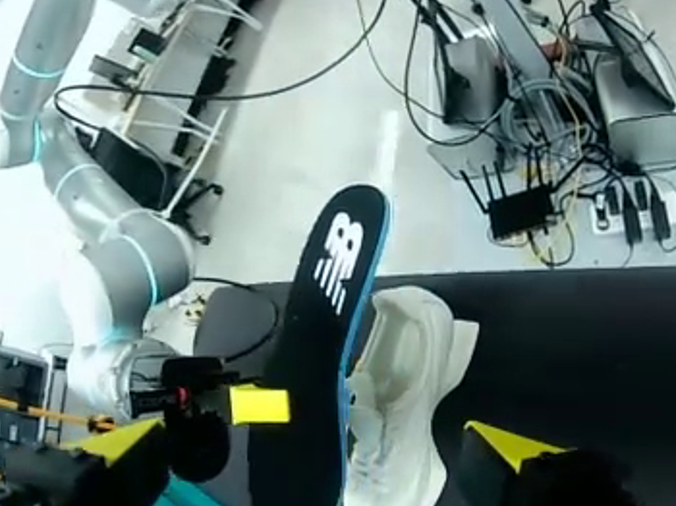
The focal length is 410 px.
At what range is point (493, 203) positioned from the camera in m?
1.174

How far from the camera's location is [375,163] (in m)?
1.850

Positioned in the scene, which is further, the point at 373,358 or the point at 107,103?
the point at 107,103

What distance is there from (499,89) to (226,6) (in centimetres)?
362.3

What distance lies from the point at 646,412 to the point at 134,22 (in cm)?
433.4

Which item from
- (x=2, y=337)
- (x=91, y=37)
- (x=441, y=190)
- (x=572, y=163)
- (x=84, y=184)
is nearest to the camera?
(x=84, y=184)

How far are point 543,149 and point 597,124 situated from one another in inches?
7.48

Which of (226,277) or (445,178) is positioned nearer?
(445,178)

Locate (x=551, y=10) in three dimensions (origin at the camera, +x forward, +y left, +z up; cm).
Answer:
(139.2, -96.1, 109.2)

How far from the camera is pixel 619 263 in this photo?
87.4 cm

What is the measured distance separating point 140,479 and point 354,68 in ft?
8.207

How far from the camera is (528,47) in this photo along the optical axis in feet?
2.792

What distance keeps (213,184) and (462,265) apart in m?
2.091

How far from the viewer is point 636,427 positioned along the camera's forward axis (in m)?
0.274

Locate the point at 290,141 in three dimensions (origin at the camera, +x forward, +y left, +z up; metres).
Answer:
(2.427, 0.282, 0.685)

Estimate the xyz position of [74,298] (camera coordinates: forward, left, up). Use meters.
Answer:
(0.396, 0.303, -0.047)

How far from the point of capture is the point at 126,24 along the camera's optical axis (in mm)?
3100

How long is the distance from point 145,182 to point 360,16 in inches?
71.74

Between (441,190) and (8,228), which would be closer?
(441,190)

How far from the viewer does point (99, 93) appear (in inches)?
116.39

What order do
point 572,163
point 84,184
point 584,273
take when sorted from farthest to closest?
point 572,163 → point 84,184 → point 584,273

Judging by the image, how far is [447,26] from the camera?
1.378 meters

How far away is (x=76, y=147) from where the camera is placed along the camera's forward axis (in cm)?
52.6
